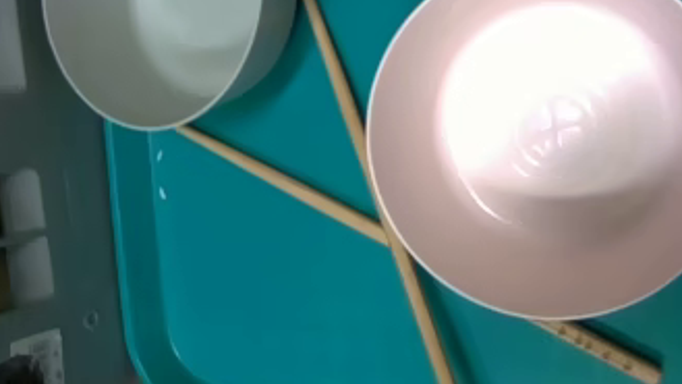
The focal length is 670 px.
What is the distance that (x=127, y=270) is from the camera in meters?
0.350

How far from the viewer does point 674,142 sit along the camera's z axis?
23.3 centimetres

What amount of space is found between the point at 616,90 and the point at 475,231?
0.243ft

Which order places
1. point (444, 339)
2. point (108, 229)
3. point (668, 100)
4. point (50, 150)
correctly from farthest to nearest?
point (108, 229) → point (50, 150) → point (444, 339) → point (668, 100)

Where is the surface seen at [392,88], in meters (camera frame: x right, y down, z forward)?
(0.019, -0.037, 0.240)

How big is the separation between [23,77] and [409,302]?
20.1cm

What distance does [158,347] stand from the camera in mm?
360

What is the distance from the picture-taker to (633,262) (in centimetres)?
22.5

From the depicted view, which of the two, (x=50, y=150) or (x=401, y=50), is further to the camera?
(x=50, y=150)

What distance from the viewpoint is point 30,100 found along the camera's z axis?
312 mm

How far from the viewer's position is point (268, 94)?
1.025 ft

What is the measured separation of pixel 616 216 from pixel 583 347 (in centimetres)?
5.4

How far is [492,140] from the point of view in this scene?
26.4 cm

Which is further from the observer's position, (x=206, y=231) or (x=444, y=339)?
(x=206, y=231)

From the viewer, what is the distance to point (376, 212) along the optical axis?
29.7 cm

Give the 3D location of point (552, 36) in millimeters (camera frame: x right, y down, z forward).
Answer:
(79, -58, 246)

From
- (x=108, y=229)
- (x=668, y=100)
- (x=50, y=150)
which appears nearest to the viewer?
(x=668, y=100)

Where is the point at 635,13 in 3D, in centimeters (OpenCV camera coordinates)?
(10.0, -6.1, 22.1)

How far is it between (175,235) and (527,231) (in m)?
0.182

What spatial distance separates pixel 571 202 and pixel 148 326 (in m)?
0.224

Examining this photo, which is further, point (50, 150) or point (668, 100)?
point (50, 150)

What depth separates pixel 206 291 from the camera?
0.348 metres

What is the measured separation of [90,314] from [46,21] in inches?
5.54
